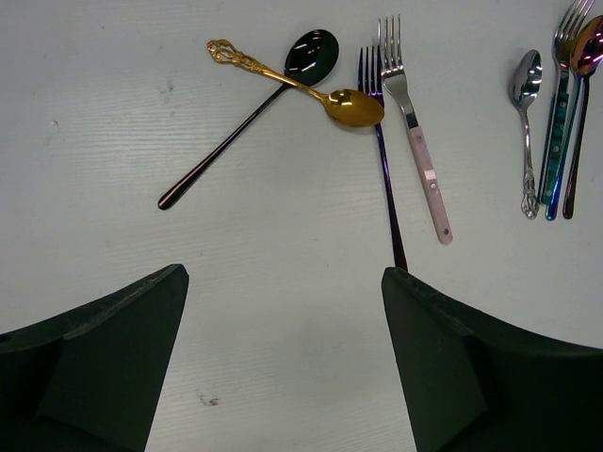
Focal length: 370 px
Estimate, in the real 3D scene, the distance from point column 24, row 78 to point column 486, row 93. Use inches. 16.2 inches.
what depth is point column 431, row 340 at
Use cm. 9.8 centimetres.
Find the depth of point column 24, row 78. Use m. 0.289 metres.
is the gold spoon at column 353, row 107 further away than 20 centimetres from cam Yes.
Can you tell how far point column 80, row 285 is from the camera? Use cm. 29.9 centimetres.
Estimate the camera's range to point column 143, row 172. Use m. 0.306 metres.
